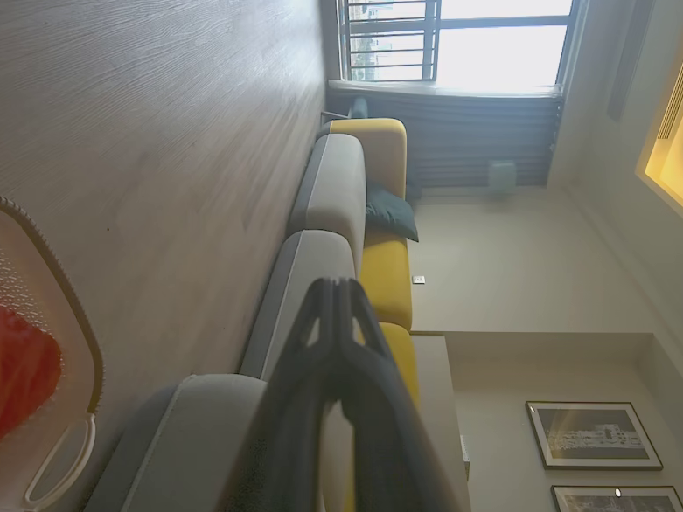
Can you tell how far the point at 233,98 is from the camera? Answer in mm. Looks like 1382 millimetres.
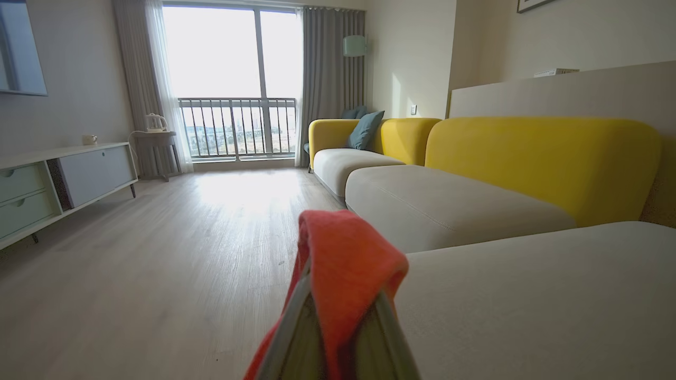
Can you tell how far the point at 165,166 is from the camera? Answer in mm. Looks like 2937 millimetres.
